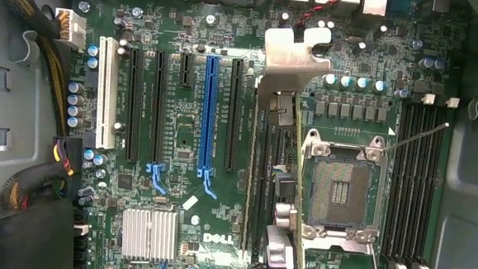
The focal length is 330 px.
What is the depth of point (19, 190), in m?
0.203
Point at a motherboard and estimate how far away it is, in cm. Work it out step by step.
Position in the image: (191, 167)
Endpoints: (85, 159), (446, 159)
Span in pixels = 446 - 85 = 361 px
Real span ≈ 30.4 cm
Depth = focal length × real span / span in pixels = 330 × 30.4 / 361 = 27.8 cm
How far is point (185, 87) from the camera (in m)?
0.264
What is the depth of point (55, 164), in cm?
21.6
